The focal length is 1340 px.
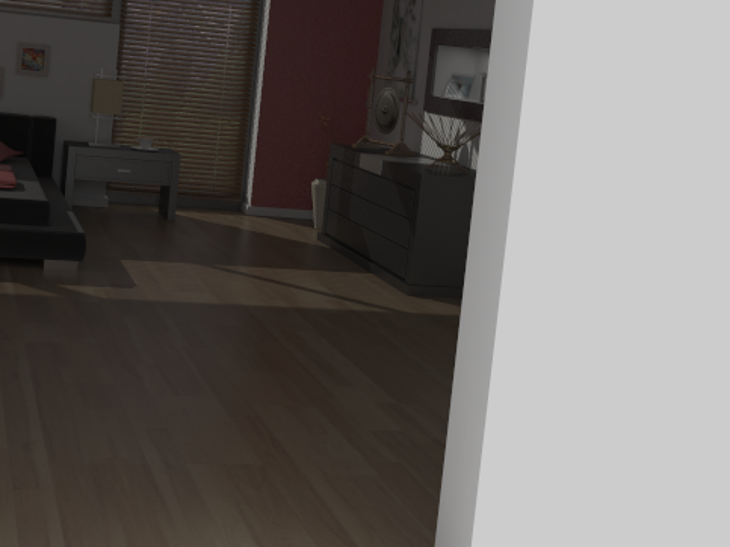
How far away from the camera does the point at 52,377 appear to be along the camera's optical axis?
4420mm

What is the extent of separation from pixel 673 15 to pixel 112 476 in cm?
183

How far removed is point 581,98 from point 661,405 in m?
0.70

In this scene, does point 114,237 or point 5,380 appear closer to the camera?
point 5,380

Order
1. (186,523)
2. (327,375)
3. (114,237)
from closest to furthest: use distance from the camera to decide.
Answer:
1. (186,523)
2. (327,375)
3. (114,237)

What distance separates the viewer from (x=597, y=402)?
9.47 feet

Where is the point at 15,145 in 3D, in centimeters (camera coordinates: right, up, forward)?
(-220, 80, 835)

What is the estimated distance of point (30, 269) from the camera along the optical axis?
6.28 m

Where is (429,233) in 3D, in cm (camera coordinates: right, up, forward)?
(32, 20, 668)

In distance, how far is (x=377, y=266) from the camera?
716 centimetres

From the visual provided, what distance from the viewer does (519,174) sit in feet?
8.98

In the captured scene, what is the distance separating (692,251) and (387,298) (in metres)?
3.70

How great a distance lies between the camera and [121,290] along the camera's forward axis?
19.7 ft

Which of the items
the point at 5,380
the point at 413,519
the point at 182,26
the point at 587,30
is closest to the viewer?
the point at 587,30

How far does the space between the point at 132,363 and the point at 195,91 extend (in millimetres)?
4650

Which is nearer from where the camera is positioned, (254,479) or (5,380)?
(254,479)

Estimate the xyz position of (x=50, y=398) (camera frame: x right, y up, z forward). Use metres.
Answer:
(-0.97, -0.39, 4.17)

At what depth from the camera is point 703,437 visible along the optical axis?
298cm

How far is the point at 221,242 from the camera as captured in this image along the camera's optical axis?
7.77 m

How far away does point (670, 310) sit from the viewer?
290 centimetres

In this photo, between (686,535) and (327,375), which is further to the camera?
(327,375)

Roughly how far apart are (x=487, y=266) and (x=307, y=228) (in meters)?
5.97

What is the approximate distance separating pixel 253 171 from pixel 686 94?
649cm
